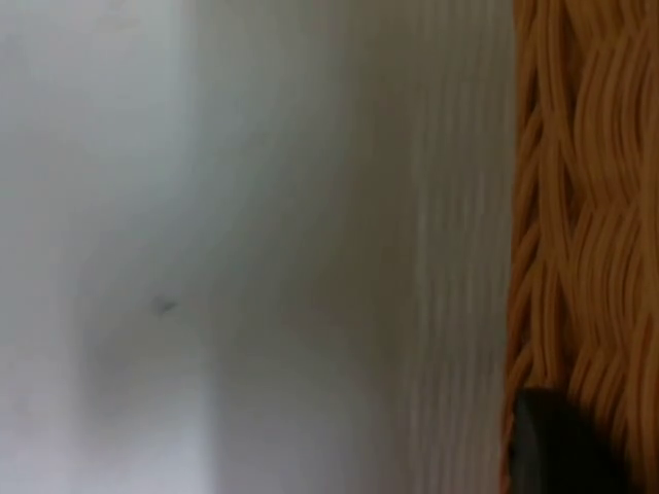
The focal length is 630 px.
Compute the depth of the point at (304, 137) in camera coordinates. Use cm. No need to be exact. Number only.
14
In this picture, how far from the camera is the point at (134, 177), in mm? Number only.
120
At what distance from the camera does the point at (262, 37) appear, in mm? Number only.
131
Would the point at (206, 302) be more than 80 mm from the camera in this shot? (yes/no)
yes
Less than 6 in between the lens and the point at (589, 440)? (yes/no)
yes
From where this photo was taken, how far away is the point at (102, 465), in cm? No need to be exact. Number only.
12
